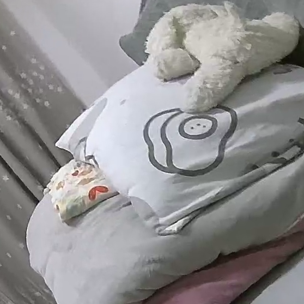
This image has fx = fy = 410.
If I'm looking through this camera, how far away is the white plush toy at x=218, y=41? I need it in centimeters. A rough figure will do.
~65 centimeters.
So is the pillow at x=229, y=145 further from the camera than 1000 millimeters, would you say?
No.
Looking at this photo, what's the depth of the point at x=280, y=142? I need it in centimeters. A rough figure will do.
~57 centimeters.
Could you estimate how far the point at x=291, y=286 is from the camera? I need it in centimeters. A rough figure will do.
~47 centimeters.
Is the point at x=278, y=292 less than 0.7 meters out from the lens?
Yes.
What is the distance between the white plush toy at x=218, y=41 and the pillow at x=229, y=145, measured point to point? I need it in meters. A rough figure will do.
~0.19 meters.
